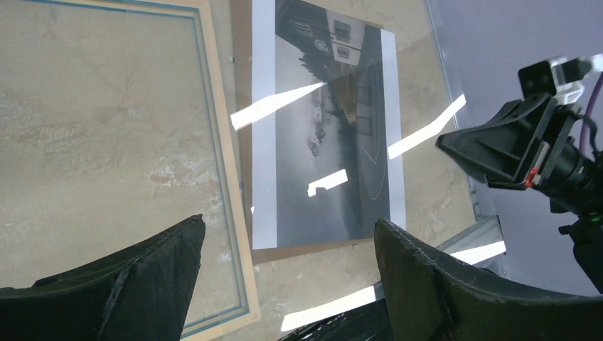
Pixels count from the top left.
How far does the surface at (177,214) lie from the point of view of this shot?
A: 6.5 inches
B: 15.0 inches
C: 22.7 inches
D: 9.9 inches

B

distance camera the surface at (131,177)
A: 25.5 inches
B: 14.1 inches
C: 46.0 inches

B

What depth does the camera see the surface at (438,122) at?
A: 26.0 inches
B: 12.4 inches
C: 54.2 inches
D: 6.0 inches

A

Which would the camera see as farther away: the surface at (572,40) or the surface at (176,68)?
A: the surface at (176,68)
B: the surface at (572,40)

B

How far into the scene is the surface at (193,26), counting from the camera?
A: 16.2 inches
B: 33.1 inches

A

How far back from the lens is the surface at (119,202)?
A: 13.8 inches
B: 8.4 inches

A

